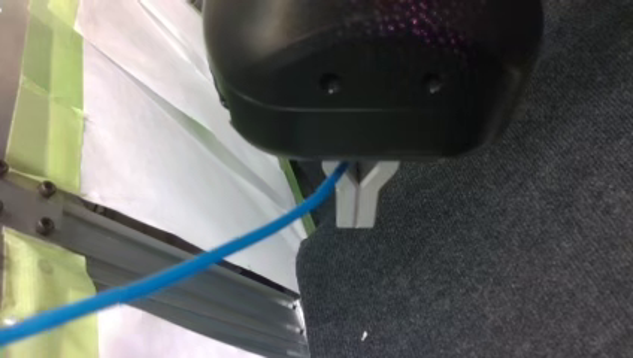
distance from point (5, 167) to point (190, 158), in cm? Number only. 23.3
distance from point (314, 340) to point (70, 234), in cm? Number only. 27.6
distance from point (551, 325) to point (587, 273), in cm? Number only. 5.6
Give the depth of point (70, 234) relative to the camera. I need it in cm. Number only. 29.3
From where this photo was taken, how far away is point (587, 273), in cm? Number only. 40.3
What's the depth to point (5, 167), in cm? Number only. 26.7
